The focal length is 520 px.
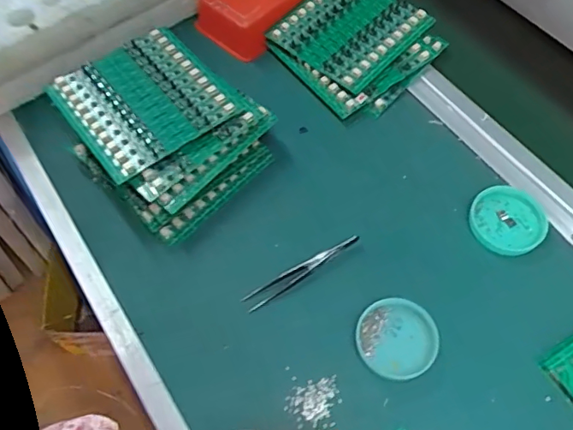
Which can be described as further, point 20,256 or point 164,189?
point 20,256

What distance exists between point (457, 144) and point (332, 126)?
0.434 ft

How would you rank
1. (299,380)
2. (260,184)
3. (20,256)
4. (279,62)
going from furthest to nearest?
(20,256) > (279,62) > (260,184) > (299,380)

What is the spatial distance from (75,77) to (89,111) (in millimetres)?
42

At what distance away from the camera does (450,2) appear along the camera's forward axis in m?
0.802

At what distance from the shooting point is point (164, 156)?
1.488 ft

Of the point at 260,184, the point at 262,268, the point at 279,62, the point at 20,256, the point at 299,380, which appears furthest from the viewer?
the point at 20,256

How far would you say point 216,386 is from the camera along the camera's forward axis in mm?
419

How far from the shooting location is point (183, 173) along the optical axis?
454mm

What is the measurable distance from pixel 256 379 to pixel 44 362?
101.9 cm

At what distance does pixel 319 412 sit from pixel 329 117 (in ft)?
0.974

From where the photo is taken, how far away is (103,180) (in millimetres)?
502

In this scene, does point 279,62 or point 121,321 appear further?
point 279,62

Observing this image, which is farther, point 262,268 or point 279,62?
point 279,62

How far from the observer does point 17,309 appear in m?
1.242

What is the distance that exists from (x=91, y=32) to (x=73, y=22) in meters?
0.020

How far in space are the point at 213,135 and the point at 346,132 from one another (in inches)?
5.89

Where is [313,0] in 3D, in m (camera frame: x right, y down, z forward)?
(0.032, -0.253, 0.609)

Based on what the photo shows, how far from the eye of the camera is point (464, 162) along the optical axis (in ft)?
1.713

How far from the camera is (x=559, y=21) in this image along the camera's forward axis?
0.753 metres

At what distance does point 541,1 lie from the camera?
75.9cm

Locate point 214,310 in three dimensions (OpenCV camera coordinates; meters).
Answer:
(-0.063, 0.083, 0.449)

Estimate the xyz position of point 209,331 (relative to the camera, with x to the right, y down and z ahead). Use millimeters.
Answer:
(-65, 99, 439)
